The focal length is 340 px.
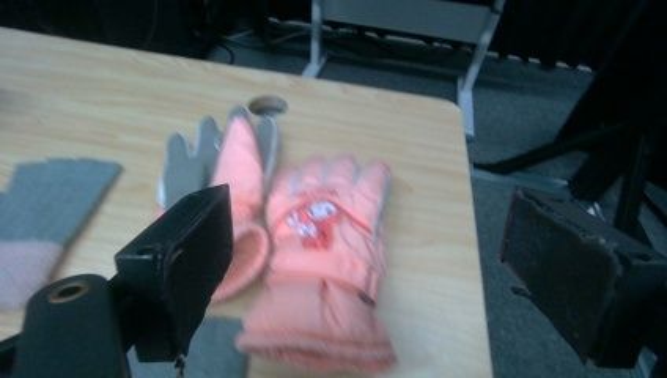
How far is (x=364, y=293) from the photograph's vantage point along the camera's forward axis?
218mm

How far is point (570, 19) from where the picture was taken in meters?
1.679

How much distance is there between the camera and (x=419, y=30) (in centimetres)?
145.6

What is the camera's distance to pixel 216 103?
43.5 centimetres

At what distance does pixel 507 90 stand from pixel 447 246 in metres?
1.638

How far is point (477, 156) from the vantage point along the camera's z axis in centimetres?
129.6

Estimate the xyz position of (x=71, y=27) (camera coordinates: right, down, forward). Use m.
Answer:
(-0.949, -0.585, 1.233)

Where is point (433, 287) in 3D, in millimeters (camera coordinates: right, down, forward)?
(82, 80, 277)

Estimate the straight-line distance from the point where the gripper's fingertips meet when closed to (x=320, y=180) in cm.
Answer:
18.2

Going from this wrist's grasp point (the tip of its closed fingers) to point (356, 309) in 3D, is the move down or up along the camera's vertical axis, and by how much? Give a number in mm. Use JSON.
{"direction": "down", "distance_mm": 65}

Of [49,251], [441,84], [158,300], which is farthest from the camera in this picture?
[441,84]

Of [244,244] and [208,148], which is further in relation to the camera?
[208,148]

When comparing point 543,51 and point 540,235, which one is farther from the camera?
point 543,51

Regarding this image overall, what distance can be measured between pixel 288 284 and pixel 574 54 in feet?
7.193

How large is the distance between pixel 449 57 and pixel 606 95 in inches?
37.59

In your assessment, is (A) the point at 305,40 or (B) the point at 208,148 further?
(A) the point at 305,40

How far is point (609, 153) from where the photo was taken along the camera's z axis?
104.3cm

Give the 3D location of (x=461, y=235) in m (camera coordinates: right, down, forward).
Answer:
(0.119, 0.043, 0.315)

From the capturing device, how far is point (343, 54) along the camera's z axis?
5.939ft

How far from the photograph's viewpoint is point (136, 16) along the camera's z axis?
1290mm

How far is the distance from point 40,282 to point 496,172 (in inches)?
49.92

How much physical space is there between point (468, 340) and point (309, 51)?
1.773 m

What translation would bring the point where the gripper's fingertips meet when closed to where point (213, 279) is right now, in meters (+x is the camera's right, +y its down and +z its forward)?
(-0.038, 0.015, -0.030)

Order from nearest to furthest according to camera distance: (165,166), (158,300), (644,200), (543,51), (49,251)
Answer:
(158,300) → (49,251) → (165,166) → (644,200) → (543,51)

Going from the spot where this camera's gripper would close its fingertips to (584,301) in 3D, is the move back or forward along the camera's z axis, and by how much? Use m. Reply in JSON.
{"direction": "back", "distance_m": 0.044}

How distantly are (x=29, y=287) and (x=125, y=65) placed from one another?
1.164 feet

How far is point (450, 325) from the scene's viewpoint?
0.256 meters
